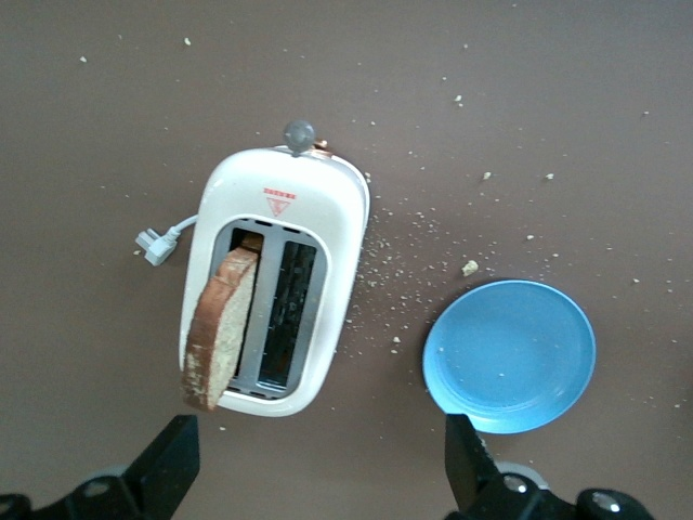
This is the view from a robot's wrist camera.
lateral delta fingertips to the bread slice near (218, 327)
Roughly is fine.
Left: 0.07 metres
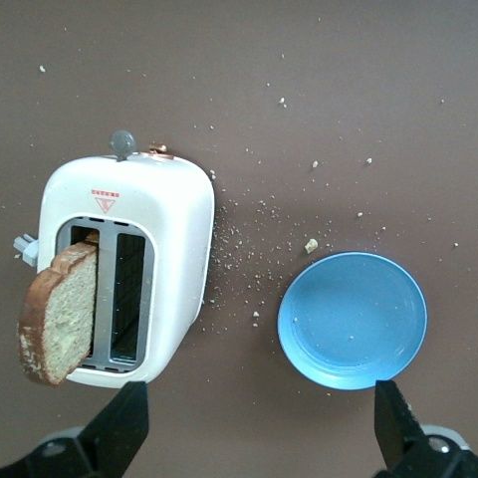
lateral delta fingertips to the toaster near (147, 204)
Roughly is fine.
Left: 0.11 metres
